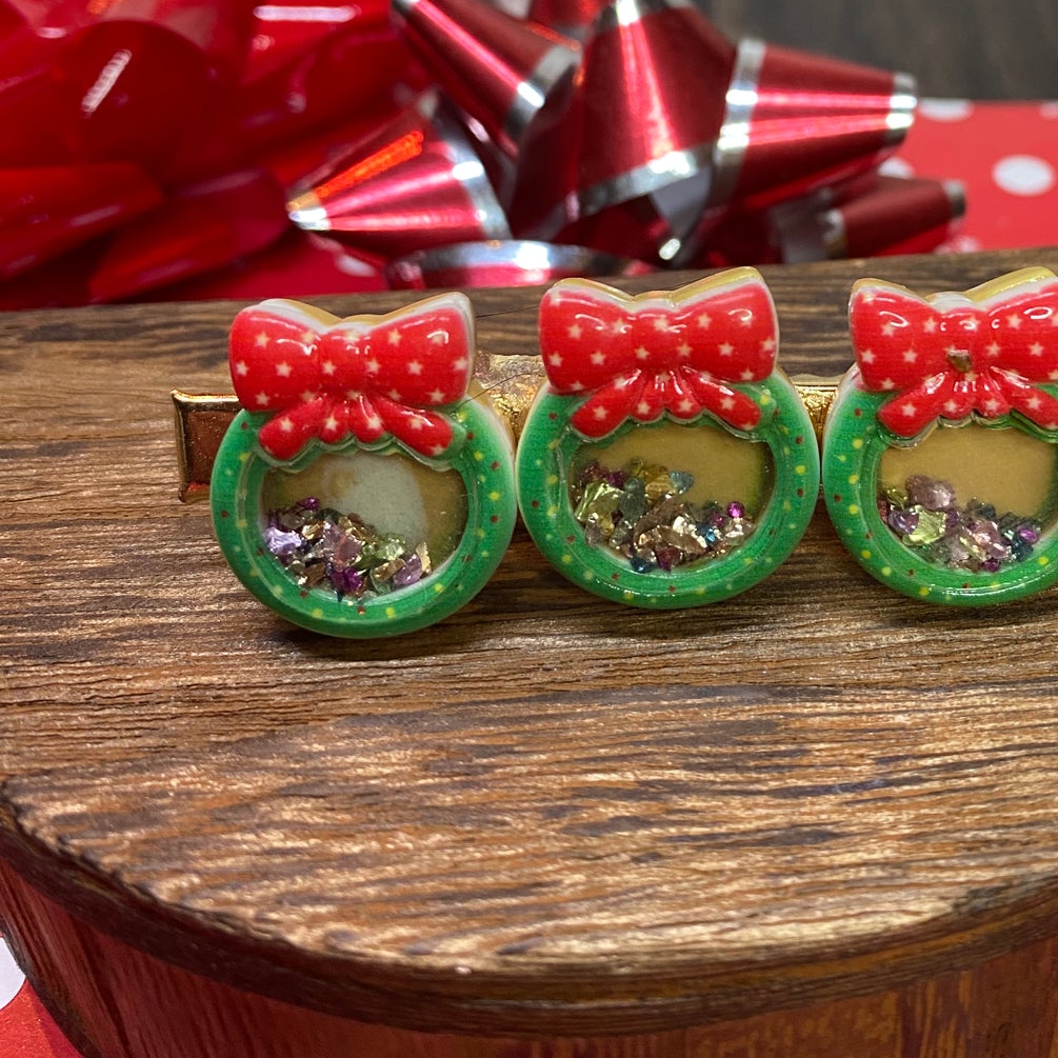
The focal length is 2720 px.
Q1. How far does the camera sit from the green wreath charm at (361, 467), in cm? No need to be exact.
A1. Its depth is about 21 centimeters.

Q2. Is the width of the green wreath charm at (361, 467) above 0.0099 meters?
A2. yes

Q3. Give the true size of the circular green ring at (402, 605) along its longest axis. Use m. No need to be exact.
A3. I'd say 0.02 meters.

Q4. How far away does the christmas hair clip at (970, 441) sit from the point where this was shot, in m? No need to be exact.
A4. Close to 0.21 meters.

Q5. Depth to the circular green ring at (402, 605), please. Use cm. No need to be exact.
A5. 20 centimeters, roughly.

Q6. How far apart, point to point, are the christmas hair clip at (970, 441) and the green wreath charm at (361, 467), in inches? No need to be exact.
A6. Around 2 inches.

